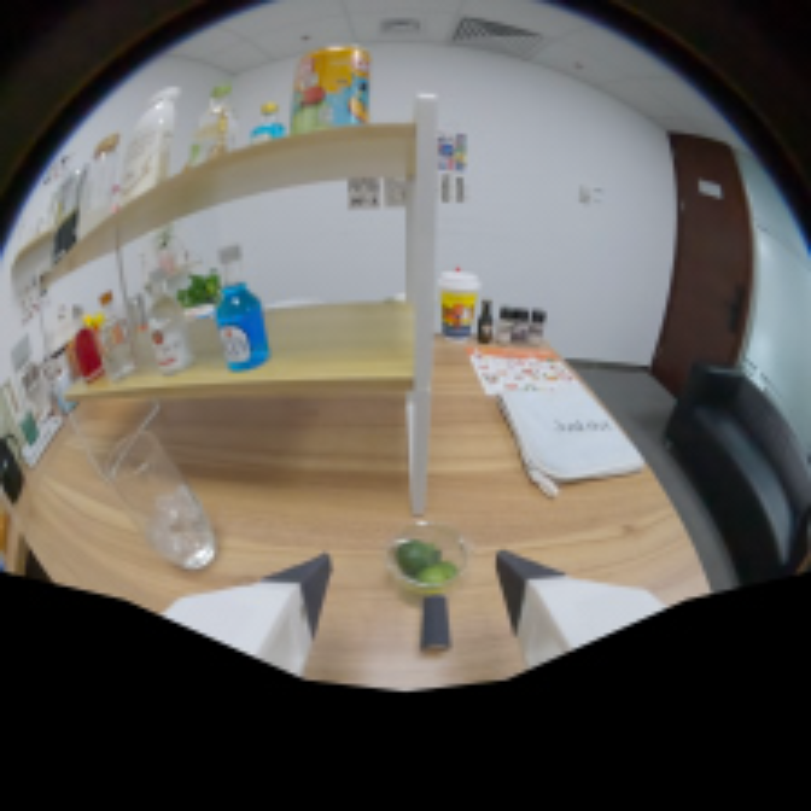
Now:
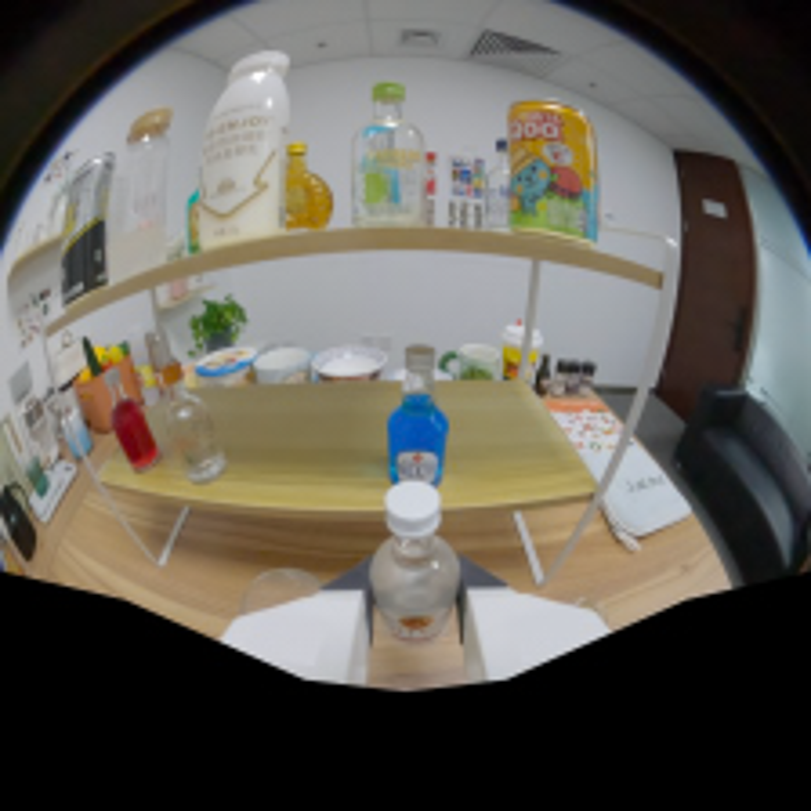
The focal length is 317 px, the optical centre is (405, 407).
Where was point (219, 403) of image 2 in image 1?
hidden
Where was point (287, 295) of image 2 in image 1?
[273, 268]
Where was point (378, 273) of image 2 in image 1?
[360, 244]
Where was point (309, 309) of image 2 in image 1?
[294, 281]
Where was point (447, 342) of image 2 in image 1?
hidden
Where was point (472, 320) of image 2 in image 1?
hidden
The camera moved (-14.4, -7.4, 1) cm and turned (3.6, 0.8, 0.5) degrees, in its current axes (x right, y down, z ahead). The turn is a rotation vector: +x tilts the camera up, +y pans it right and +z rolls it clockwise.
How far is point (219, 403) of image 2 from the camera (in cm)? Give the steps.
Same point in image 1: hidden, so can't triangulate
Depth by eye ~ 32.7 cm
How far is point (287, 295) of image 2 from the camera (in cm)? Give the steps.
Same point in image 1: (273, 268)
Lens distortion: too large to triangulate
Depth by eye ~ 184.9 cm
